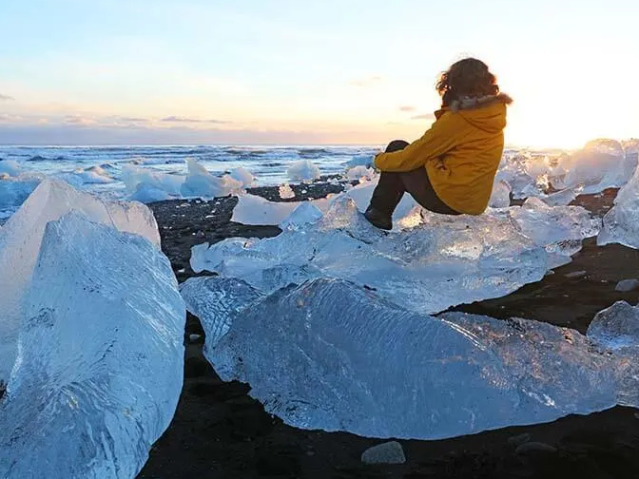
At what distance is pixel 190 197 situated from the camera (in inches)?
385

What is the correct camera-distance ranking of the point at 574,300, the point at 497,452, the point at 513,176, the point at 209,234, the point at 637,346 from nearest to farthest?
the point at 497,452, the point at 637,346, the point at 574,300, the point at 209,234, the point at 513,176

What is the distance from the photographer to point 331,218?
3.45m

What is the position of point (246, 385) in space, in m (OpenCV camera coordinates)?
(-0.25, 0.49, 1.98)

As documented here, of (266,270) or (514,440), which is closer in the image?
(514,440)

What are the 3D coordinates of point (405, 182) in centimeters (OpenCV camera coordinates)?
(50, -33, 352)

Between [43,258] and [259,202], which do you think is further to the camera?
[259,202]

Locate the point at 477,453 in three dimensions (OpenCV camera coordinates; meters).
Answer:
(0.41, 0.56, 1.56)

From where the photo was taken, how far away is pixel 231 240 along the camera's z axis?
3780 millimetres

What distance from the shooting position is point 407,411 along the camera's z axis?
63.9 inches

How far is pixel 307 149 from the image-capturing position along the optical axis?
1421 inches

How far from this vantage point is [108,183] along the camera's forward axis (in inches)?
469

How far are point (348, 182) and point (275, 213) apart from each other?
274 inches

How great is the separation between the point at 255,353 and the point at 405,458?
59 centimetres

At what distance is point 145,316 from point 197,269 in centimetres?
210

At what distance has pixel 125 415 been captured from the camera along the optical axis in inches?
48.5

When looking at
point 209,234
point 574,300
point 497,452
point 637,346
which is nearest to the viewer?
point 497,452

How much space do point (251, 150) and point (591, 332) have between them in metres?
30.3

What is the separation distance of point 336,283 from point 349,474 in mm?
607

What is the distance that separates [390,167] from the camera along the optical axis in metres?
3.44

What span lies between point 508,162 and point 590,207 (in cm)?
510

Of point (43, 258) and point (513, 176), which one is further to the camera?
point (513, 176)

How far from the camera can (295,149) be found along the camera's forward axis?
34.8 meters
